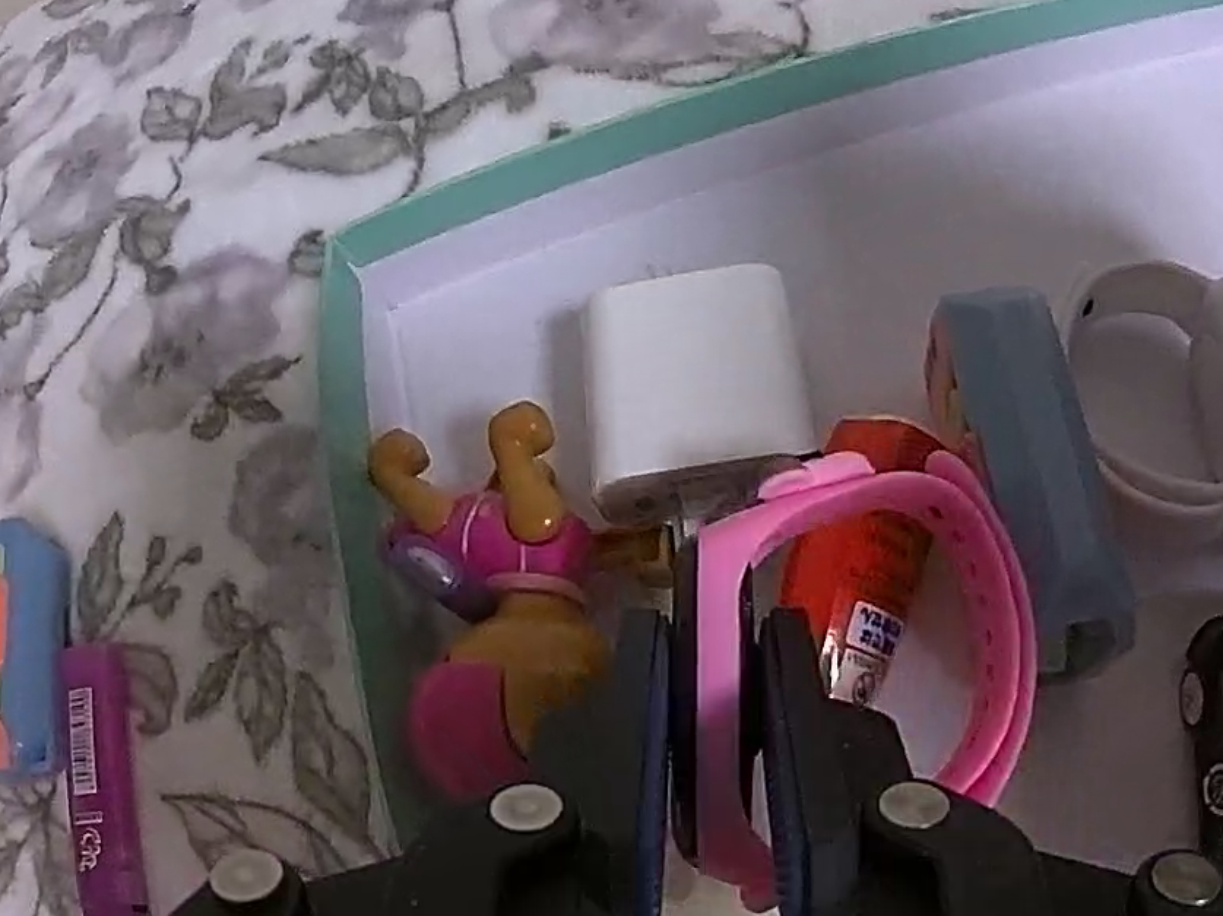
- If every pixel's x were replaced by width minus x, which side would the orange-and-blue eraser land on, right or left?
- Right
- Suppose the orange-and-blue eraser gets towed away from the white charger cube located at (693,376). Which side of the orange-and-blue eraser is at the front, left or right?
- Left
- Wiping the photo from its right edge toward its left edge, which gets reached sooner, the blue-grey block located at (1029,456) or the white charger cube located at (693,376)?
- The blue-grey block
- For the orange tube to be deleted by the crop, which half of the frame should be trimmed off, right or left?
- Right
